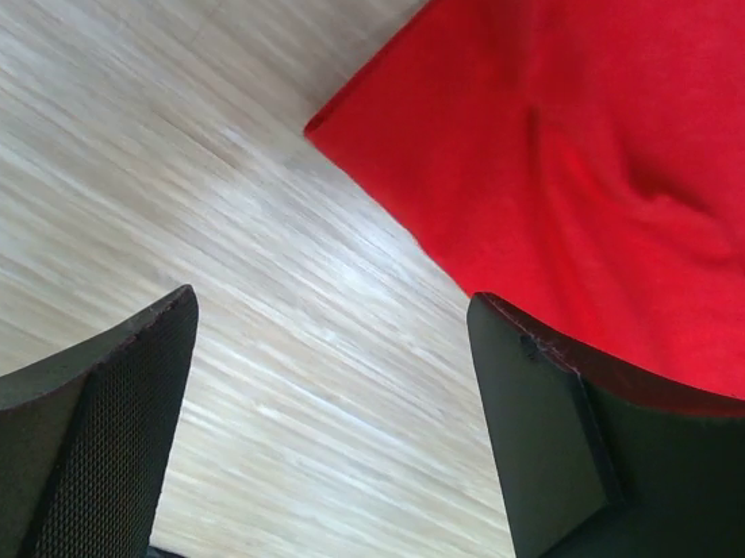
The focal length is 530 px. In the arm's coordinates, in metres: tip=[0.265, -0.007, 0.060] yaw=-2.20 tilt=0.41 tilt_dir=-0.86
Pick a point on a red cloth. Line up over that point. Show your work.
Red cloth: at (565, 126)
Going straight down, the gripper lands at: (323, 220)
Offset right in the image ≈ 0.087 m
Offset up in the image ≈ 0.034 m
Image right, in the arm's axes = (cos(yaw), sin(yaw)) = (cos(-2.20), sin(-2.20)) = (-0.589, -0.808)
Image up, in the arm's axes = (-sin(yaw), cos(yaw)) = (0.808, -0.589)
Move = offset right × image right + offset up × image up = 0.087 × (-0.589, -0.808) + 0.034 × (0.808, -0.589) = (-0.024, -0.090) m
New position = tip + move = (0.265, -0.007) + (-0.024, -0.090) = (0.241, -0.097) m
Distance to move = √((-0.024)² + (-0.090)²) = 0.093 m
Lined up before moving (within 0.02 m)? 0.093 ≥ 0.02, so no
